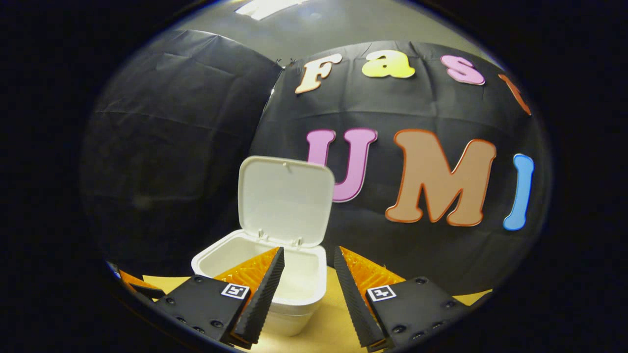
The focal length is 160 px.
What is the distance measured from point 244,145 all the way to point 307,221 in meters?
0.668

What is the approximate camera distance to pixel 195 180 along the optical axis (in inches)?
25.30

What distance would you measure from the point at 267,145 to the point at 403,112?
582 mm

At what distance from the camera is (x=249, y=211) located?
10.85 inches

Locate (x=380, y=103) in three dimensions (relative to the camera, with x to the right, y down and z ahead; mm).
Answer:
(222, -313, 398)

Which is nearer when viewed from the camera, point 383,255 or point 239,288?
point 239,288

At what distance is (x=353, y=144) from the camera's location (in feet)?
1.514

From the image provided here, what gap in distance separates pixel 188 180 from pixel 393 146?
87.5 cm

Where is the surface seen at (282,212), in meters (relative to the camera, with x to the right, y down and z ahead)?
(-0.045, 0.037, 0.266)

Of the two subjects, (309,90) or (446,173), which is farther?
(309,90)

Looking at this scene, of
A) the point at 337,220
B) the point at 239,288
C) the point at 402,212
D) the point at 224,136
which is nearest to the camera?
the point at 239,288

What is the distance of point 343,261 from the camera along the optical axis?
0.120 meters

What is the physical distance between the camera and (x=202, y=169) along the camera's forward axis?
634 millimetres

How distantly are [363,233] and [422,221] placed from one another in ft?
0.596

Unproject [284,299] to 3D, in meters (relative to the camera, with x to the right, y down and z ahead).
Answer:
(-0.025, 0.126, 0.131)

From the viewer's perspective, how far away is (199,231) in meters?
0.702

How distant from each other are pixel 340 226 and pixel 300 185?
0.310 m

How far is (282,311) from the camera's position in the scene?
0.426 ft

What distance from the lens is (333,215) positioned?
518mm

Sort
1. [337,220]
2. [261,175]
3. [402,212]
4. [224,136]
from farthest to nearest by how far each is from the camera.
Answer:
[224,136], [337,220], [402,212], [261,175]

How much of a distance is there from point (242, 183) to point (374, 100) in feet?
1.566

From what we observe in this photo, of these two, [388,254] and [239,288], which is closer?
[239,288]

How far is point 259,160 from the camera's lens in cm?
24.9
